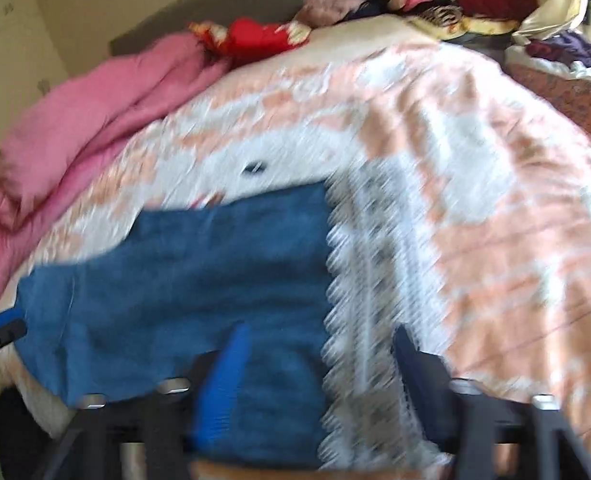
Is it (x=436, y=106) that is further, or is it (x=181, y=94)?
(x=181, y=94)

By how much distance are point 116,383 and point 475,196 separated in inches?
13.27

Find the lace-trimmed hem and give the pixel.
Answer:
(360, 324)

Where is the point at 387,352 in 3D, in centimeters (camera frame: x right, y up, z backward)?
(4.8, -6.0, -14.4)

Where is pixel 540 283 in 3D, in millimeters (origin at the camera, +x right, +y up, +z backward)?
(157, -26, -141)

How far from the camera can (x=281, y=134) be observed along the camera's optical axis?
0.387m

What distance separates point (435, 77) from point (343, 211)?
1.157ft

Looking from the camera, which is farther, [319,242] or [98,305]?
[98,305]

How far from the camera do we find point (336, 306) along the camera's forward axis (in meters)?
0.174

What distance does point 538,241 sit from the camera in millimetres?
158

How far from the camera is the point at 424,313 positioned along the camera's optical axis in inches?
6.04

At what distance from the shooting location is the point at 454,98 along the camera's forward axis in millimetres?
314

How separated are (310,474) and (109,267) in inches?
11.14

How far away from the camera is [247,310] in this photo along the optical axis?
0.648 ft

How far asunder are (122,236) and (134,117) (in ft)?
1.850

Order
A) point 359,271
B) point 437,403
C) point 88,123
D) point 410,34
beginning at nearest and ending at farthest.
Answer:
1. point 437,403
2. point 359,271
3. point 88,123
4. point 410,34

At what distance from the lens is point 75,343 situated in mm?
240

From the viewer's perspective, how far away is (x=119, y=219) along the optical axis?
1.263ft
